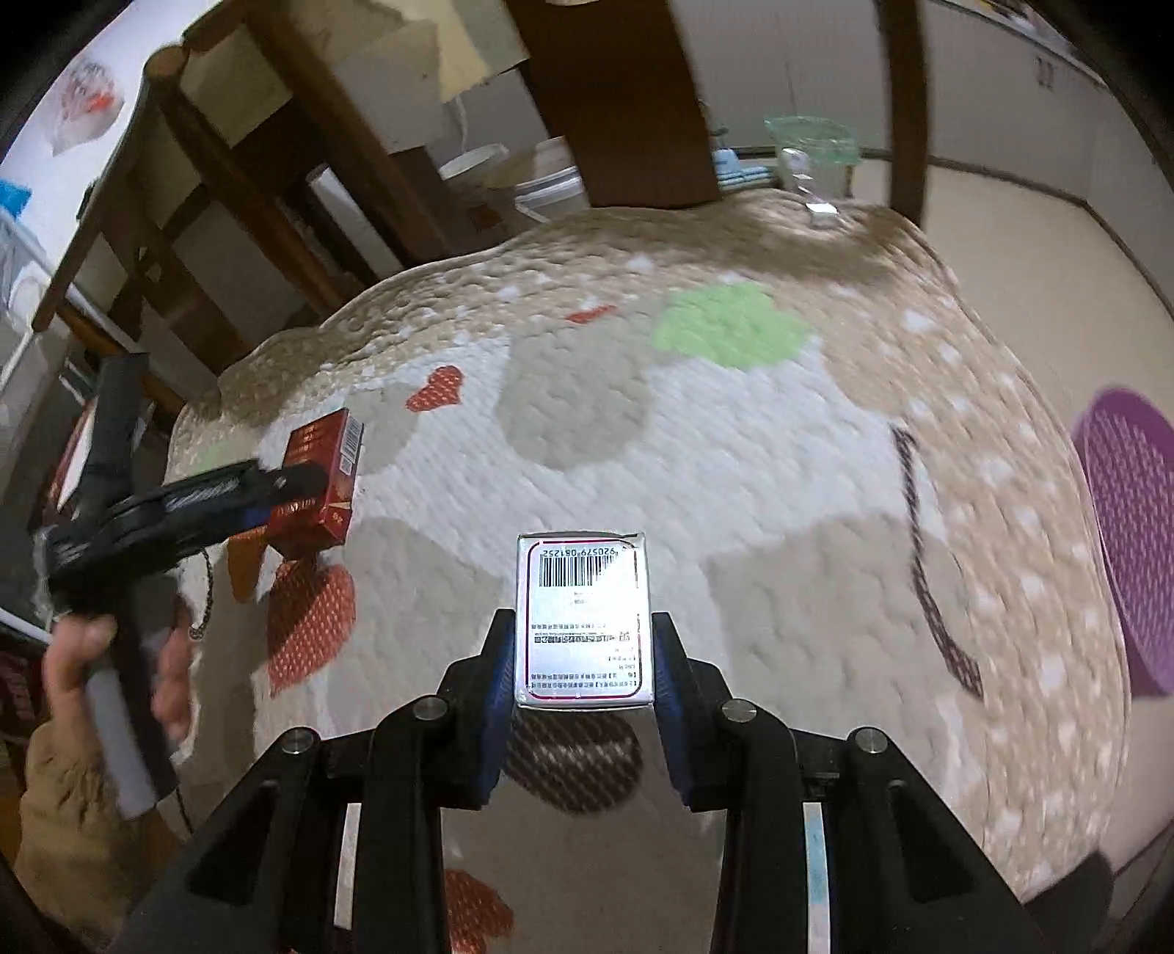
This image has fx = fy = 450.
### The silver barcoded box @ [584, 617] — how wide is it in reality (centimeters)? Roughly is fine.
3 centimeters

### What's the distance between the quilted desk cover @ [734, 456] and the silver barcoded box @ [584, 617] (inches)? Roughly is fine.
5 inches

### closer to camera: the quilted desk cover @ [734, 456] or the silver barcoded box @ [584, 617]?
The silver barcoded box

